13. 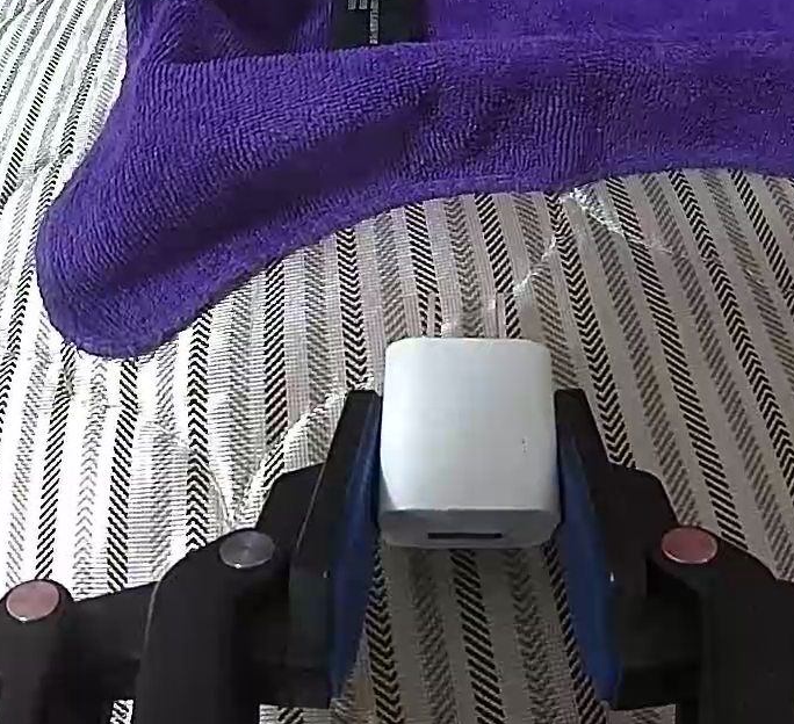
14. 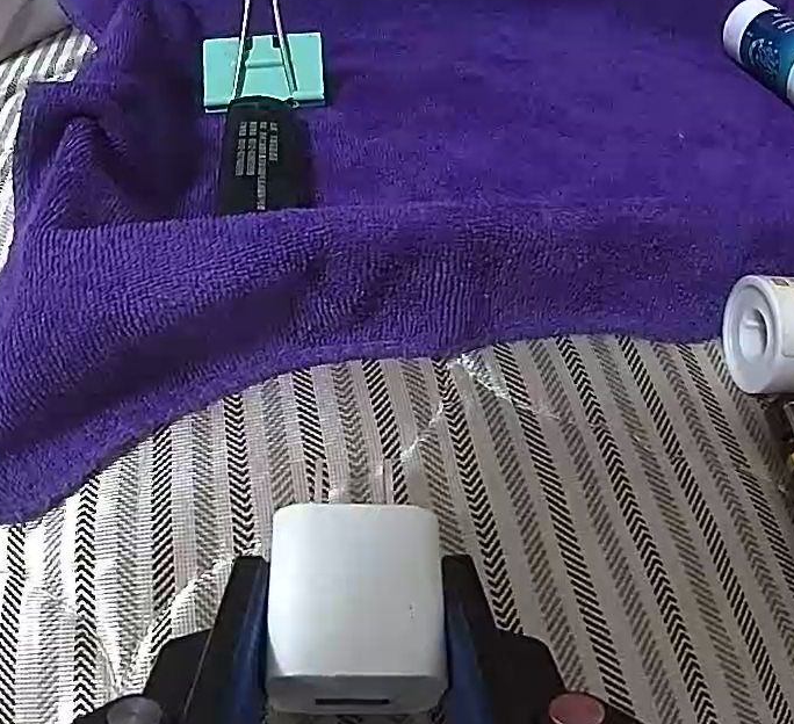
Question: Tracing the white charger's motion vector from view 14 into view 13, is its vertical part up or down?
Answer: Up

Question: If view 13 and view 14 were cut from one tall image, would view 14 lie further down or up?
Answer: Up

